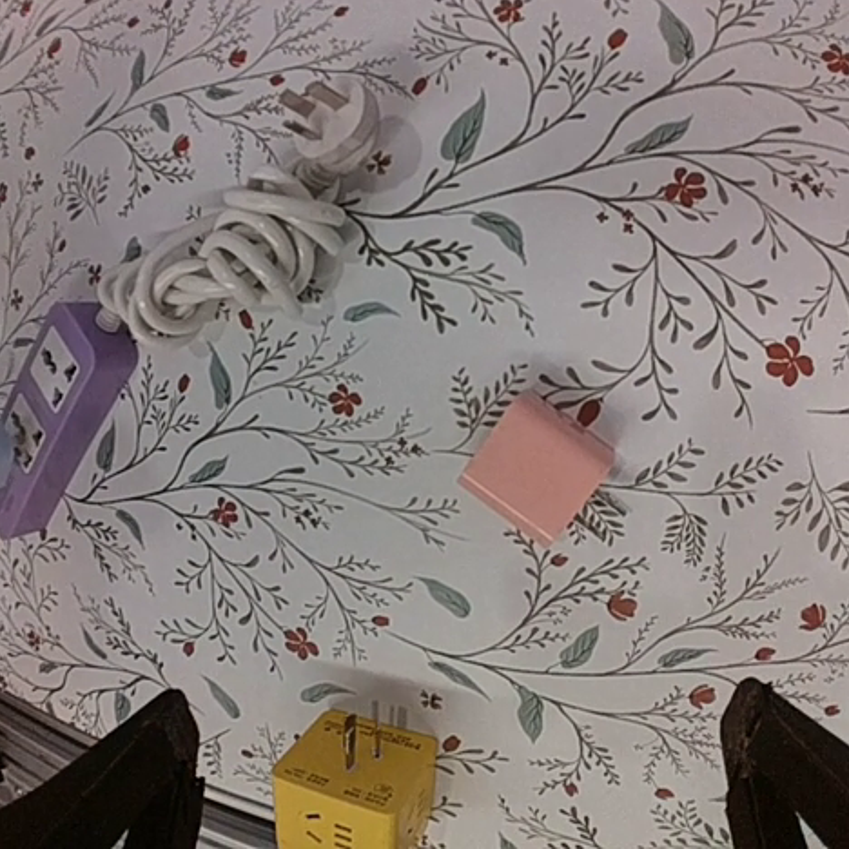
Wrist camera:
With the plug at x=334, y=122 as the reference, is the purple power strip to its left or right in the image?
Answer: Left.
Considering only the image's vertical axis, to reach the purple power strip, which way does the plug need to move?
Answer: Down.
